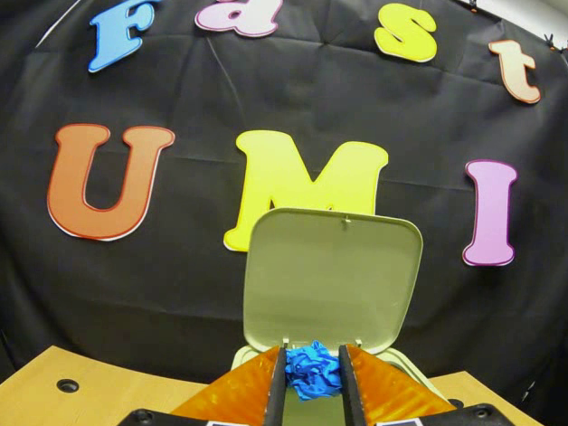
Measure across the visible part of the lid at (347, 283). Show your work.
Physical size ≈ 17.7 cm
Opposite edges: (245, 277), (413, 287)
Apparent size = √((413 - 245)² + (287 - 277)²) = 168 px
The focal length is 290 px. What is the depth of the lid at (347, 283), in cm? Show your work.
Depth = focal length · physical size / apparent size = 290 · 17.7 / 168 = 30.6 cm
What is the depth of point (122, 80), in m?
0.491
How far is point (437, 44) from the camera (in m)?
0.596
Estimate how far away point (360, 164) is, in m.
0.605
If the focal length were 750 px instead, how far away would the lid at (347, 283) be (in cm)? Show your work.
Depth = focal length · physical size / apparent size = 750 · 17.7 / 168 = 79.0 cm
